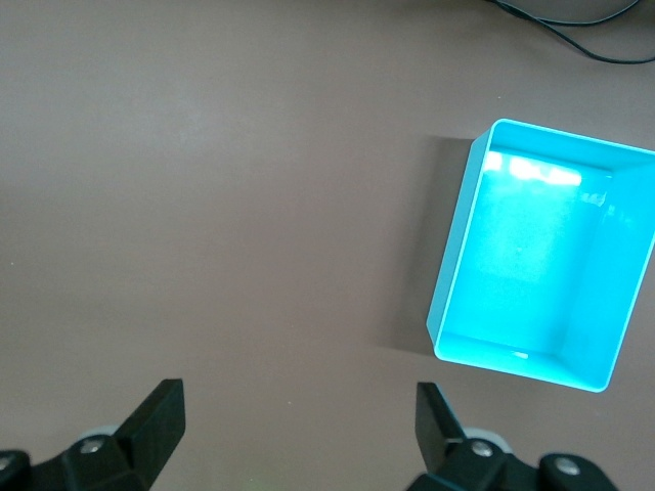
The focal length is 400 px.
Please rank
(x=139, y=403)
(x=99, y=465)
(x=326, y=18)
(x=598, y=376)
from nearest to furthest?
(x=99, y=465) → (x=598, y=376) → (x=326, y=18) → (x=139, y=403)

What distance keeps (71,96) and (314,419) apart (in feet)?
2.092

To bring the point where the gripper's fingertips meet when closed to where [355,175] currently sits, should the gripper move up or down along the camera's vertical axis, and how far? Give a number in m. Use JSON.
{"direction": "up", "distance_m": 0.169}

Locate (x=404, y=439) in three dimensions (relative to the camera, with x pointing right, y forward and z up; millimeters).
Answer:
(124, 653, -319)

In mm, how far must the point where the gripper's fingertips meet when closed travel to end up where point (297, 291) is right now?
465

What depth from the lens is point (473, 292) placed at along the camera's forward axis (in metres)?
0.616

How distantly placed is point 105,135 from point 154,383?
40.4cm

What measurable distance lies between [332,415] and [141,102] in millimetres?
579

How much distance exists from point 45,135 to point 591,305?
2.836 ft

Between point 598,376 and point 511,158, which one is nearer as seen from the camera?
point 598,376

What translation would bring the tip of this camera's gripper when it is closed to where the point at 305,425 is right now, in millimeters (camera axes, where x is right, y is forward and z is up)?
(-30, 491, -236)

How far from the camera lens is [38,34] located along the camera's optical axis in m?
0.589

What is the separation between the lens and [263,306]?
63.2 cm

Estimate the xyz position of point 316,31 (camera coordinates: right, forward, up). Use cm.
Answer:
(-1.9, 57.9, 31.8)

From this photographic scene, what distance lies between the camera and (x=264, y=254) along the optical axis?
2.038 ft

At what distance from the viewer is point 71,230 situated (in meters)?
0.625

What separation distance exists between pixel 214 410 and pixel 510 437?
19.37 inches

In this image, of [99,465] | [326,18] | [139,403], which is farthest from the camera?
[139,403]

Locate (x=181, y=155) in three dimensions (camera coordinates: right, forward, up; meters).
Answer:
(-0.228, 0.606, 0.140)

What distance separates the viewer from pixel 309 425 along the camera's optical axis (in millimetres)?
655

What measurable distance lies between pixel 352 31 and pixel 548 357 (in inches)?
22.74

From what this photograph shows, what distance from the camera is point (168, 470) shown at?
2.205 feet

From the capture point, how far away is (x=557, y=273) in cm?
60.9

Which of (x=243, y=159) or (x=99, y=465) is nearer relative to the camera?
(x=99, y=465)

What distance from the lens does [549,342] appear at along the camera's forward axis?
2.041ft

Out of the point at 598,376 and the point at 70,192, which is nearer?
the point at 598,376

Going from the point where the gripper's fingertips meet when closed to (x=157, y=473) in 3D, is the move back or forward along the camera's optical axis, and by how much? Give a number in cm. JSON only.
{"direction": "back", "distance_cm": 3.7}
